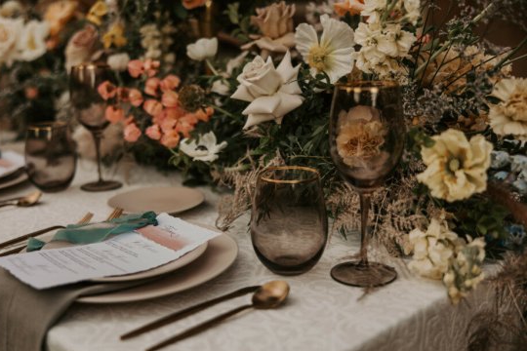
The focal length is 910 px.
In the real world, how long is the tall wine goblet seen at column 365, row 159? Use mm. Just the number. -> 210
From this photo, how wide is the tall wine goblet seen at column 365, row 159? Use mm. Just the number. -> 69
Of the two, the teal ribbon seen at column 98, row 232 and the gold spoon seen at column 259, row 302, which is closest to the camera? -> gold spoon
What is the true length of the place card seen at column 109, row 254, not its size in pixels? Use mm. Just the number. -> 226
